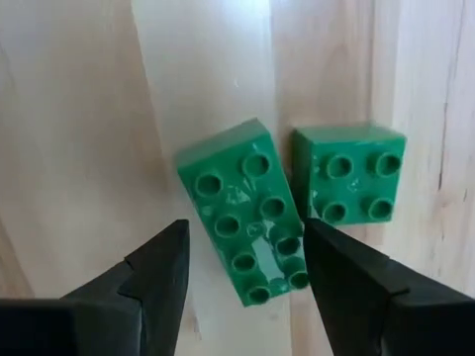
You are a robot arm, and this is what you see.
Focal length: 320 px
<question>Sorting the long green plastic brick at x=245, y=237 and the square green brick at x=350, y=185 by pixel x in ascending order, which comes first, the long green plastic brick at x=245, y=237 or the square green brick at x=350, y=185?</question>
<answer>The long green plastic brick.</answer>
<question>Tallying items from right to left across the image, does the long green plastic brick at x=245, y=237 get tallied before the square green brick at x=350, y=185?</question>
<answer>No.</answer>
